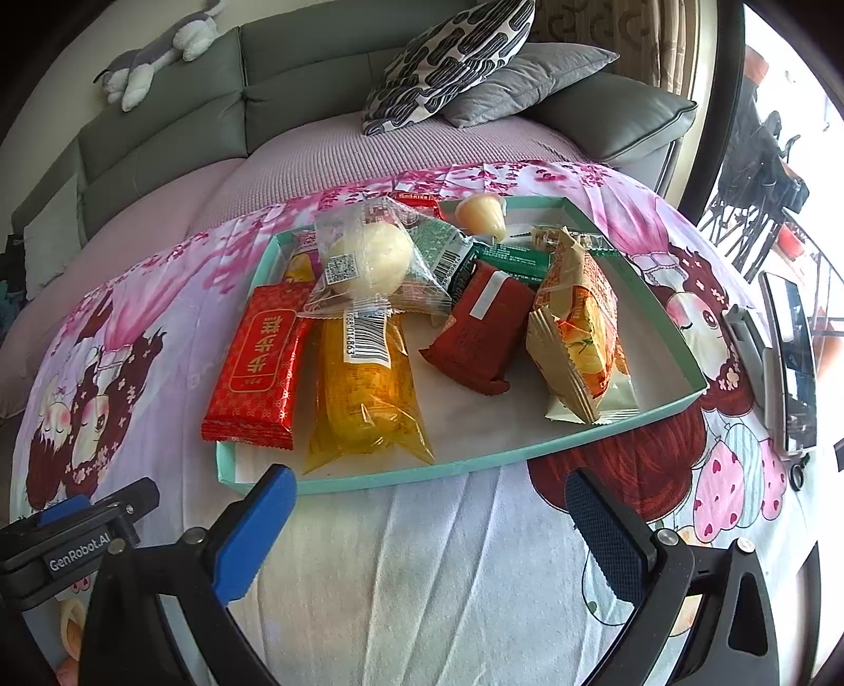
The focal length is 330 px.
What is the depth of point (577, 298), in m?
0.140
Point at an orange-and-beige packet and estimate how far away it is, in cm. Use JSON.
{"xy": [580, 337], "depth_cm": 13.0}
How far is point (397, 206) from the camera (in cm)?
18.6
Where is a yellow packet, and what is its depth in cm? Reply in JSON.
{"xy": [364, 400], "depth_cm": 14.8}
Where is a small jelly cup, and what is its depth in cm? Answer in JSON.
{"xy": [480, 213], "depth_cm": 25.2}
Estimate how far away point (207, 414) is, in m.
0.151
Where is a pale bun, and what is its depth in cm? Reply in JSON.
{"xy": [368, 259], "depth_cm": 16.7}
